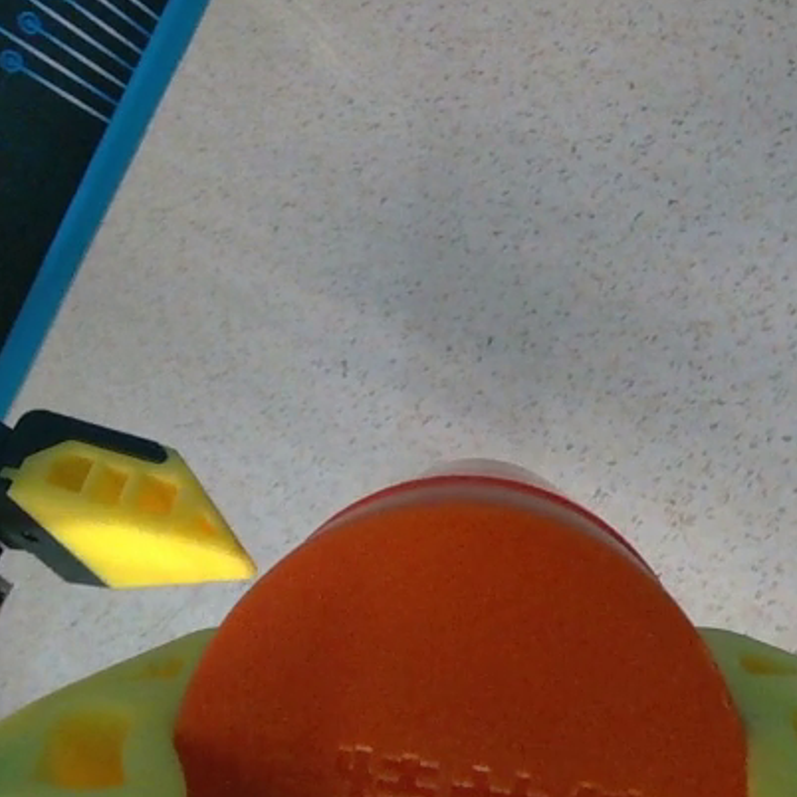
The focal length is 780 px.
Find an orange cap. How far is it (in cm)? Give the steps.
Location: (462, 677)
Endpoints: (199, 669), (716, 669)
Apparent span = 716 - 199 = 517 px
True span ≈ 4.4 cm
Depth = focal length × true span / apparent span = 780 × 4.4 / 517 = 6.6 cm
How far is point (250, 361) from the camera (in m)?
0.533
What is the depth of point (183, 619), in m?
0.499
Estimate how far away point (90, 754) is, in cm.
7.0
